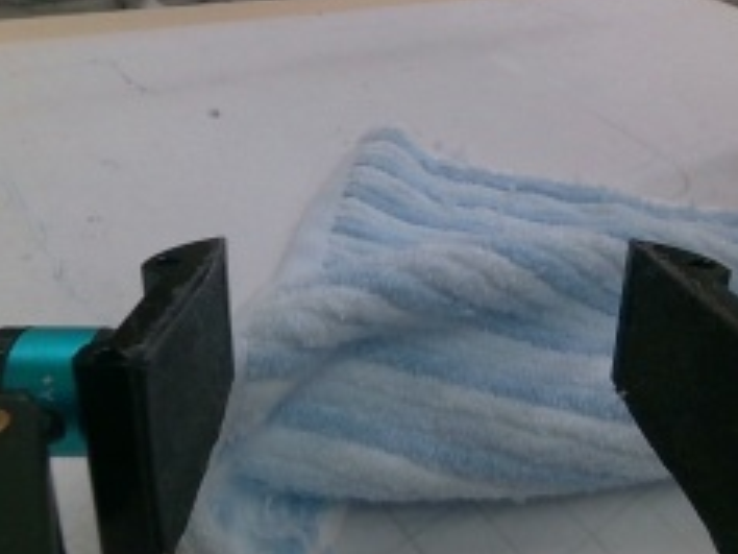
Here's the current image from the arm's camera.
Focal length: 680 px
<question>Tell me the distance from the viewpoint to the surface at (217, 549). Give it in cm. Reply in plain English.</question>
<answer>Measured from the camera, the surface at (217, 549) is 13.3 centimeters away.</answer>
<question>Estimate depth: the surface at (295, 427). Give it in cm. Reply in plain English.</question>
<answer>The z-distance from the camera to the surface at (295, 427) is 16.1 centimeters.</answer>
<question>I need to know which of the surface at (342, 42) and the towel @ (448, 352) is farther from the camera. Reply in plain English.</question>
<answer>Ranking the surface at (342, 42) and the towel @ (448, 352) by depth, the farther comes out as the surface at (342, 42).</answer>
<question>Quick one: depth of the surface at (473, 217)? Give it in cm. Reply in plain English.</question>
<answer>The camera sees the surface at (473, 217) at a depth of 25.7 centimeters.</answer>
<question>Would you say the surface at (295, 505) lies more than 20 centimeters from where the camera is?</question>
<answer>Nope</answer>
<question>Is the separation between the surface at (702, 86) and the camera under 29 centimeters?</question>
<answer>Nope</answer>
